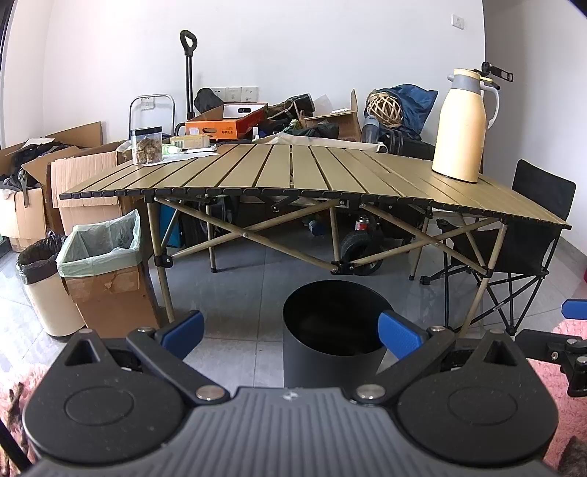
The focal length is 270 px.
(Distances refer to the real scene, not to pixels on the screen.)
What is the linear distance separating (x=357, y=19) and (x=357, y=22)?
0.080 ft

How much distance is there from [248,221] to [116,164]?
866 mm

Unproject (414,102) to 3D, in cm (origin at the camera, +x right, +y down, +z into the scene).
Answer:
(61.0, -70.6, 113.0)

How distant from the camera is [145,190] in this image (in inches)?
15.95

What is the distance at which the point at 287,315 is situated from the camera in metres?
0.513

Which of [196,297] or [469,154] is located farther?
[196,297]

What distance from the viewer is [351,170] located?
0.566 metres

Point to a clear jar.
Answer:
(146, 145)

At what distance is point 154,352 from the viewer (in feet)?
0.242

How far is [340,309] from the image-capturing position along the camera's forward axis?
0.604 m

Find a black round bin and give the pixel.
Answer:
[330,352]

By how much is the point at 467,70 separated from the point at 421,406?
79.7 centimetres

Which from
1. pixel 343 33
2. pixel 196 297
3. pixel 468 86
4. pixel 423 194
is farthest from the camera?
pixel 343 33

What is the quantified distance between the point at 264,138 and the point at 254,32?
2.569 ft

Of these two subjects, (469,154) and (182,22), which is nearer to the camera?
(469,154)

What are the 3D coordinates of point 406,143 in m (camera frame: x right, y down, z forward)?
(0.414, -0.366, 0.884)

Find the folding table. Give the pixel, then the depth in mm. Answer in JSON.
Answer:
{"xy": [293, 172], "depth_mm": 515}

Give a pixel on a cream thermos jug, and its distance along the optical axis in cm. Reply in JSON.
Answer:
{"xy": [464, 126], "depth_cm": 55.2}

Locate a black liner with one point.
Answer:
(38,271)

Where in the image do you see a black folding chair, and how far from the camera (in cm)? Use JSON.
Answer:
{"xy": [520, 252], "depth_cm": 73.6}

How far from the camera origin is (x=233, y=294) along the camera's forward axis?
37.45 inches

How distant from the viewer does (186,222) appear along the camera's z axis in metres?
1.140

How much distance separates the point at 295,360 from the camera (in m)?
0.452
